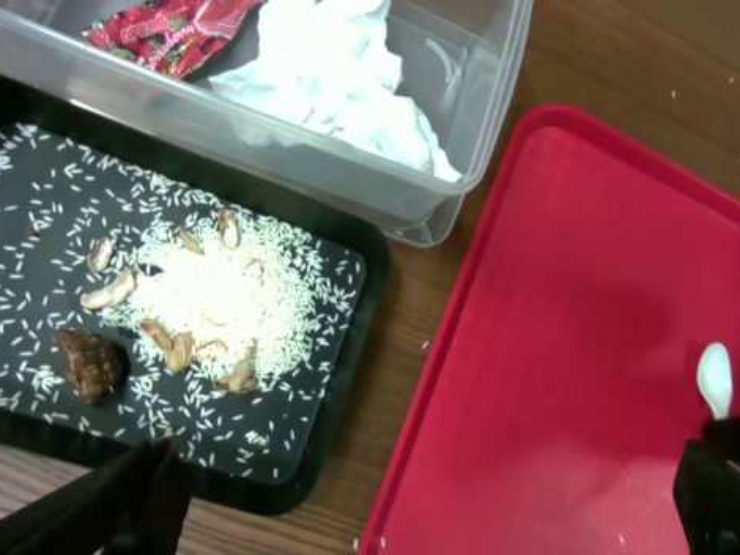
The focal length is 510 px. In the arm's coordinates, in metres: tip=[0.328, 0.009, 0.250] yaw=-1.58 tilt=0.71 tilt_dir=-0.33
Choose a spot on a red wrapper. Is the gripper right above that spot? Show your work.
Red wrapper: pixel (164, 33)
Where the gripper would land: (327, 414)
Offset right in the picture ≈ -0.125 m
Offset up in the picture ≈ 0.253 m
Picture right, in the arm's axes = (cos(yaw), sin(yaw)) = (cos(-1.58), sin(-1.58)) = (-0.009, -1.000)
Picture up, in the arm's axes = (-sin(yaw), cos(yaw)) = (1.000, -0.009)
Move = offset right × picture right + offset up × picture up = -0.125 × (-0.009, -1.000) + 0.253 × (1.000, -0.009) = (0.254, 0.123) m
New position = tip + move = (0.328, 0.009) + (0.254, 0.123) = (0.582, 0.132) m
Distance to move = √(0.254² + 0.123²) = 0.282 m
Lined up (within 0.02 m)? 0.282 ≥ 0.02, so no
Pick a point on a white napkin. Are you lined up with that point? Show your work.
White napkin: pixel (321, 79)
Where the gripper would land: (327, 414)
Offset right in the picture ≈ -0.018 m
Offset up in the picture ≈ 0.219 m
Picture right, in the arm's axes = (cos(yaw), sin(yaw)) = (cos(-1.58), sin(-1.58)) = (-0.009, -1.000)
Picture up, in the arm's axes = (-sin(yaw), cos(yaw)) = (1.000, -0.009)
Move = offset right × picture right + offset up × picture up = -0.018 × (-0.009, -1.000) + 0.219 × (1.000, -0.009) = (0.219, 0.016) m
New position = tip + move = (0.328, 0.009) + (0.219, 0.016) = (0.547, 0.025) m
Distance to move = √(0.219² + 0.016²) = 0.220 m
Lined up (within 0.02 m)? 0.220 ≥ 0.02, so no
